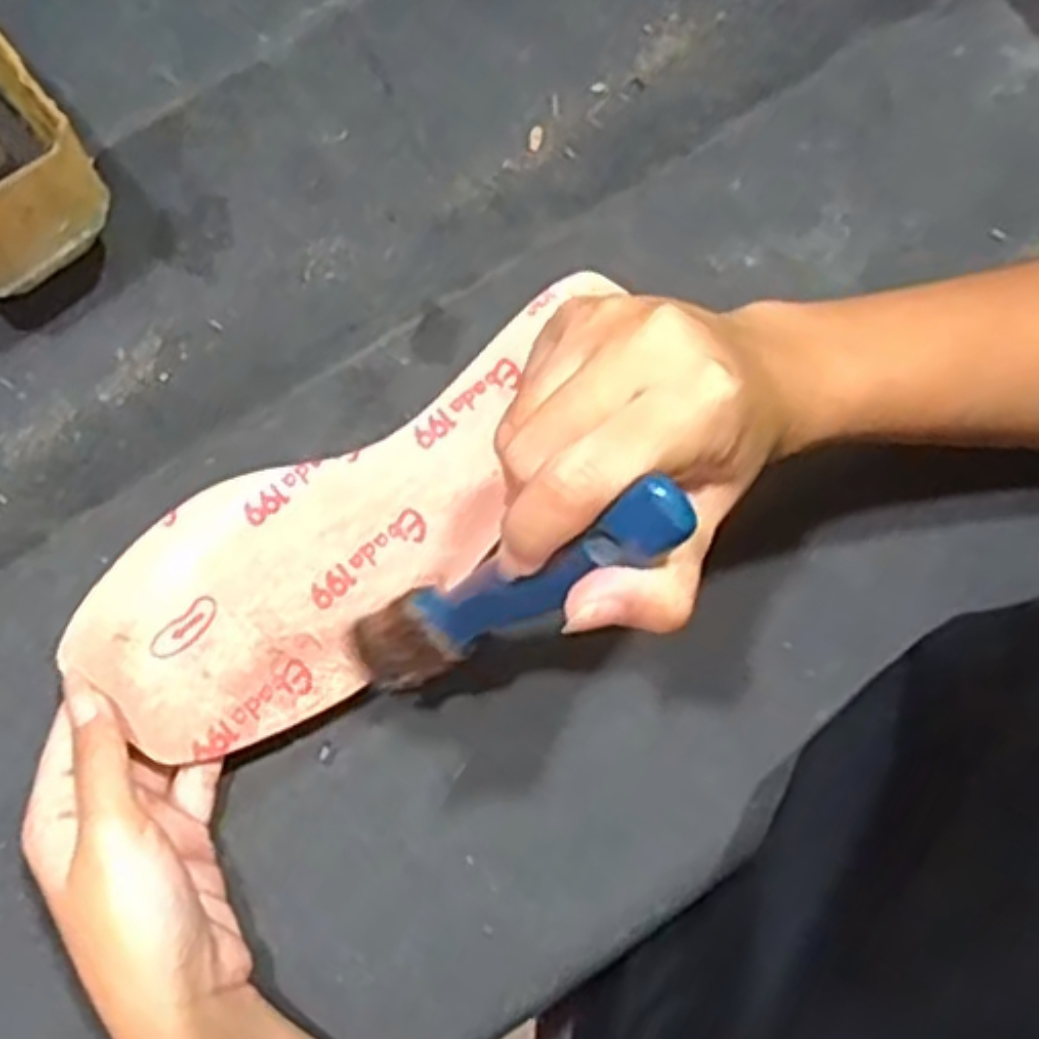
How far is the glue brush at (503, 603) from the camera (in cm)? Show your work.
Edges: (363, 667), (687, 496)
True span across the line of sight ≈ 10.2 cm
Apparent span = √((687 - 363)² + (667 - 496)²) = 366 px
Focal length ≈ 1140 px
Depth = focal length · true span / apparent span = 1140 · 10.2 / 366 = 31.8 cm
